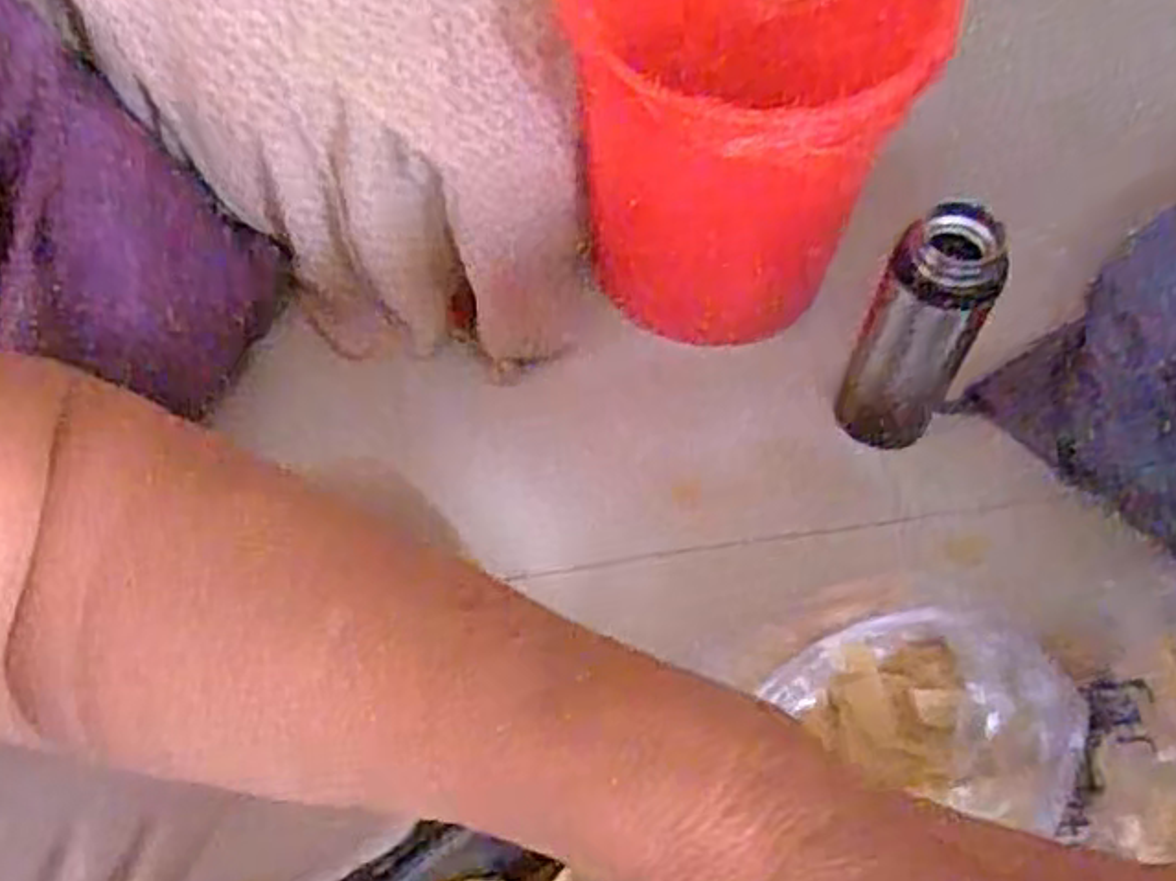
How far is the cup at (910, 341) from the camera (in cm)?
80.6
